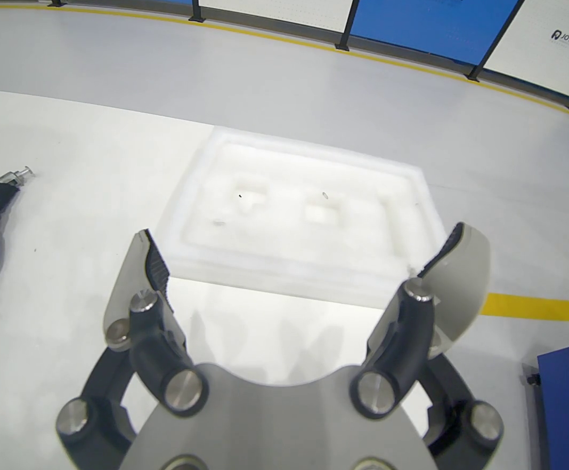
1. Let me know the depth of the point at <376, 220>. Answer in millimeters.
292 millimeters
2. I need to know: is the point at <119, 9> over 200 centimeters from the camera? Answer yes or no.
Yes
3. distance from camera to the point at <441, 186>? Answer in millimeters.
1353 millimeters
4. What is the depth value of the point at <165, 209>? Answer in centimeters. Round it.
31 centimeters
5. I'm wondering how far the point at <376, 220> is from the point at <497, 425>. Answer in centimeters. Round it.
24 centimeters
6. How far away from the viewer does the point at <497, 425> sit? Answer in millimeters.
64 millimeters
